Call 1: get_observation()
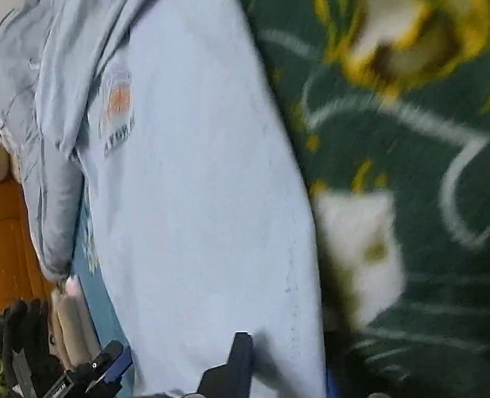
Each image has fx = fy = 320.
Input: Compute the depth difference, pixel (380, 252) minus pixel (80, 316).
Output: -48.4 centimetres
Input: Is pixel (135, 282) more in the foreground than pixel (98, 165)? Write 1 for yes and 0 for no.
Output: 1
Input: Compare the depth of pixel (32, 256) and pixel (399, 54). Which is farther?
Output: Pixel (32, 256)
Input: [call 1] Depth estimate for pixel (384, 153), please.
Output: 8.7 centimetres
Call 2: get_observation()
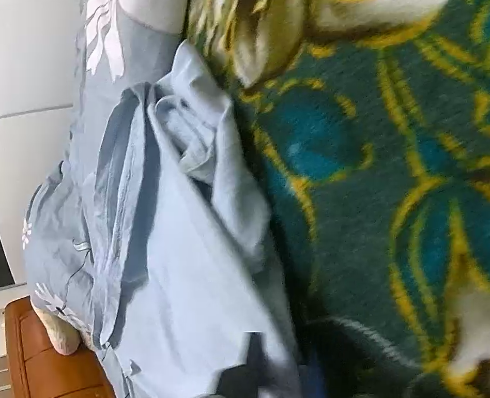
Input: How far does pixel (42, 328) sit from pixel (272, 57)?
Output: 171.0 centimetres
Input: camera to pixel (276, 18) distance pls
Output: 12.3 centimetres
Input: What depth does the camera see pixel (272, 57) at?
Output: 12.9 centimetres
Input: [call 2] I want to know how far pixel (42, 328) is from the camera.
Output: 128.8 centimetres
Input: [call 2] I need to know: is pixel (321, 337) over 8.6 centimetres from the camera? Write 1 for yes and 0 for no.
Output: 1
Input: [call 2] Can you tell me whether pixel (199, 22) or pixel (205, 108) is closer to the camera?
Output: Pixel (205, 108)
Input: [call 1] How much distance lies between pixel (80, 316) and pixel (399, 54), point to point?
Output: 69.0 centimetres
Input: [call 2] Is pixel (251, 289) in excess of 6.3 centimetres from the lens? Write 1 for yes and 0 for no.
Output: 1
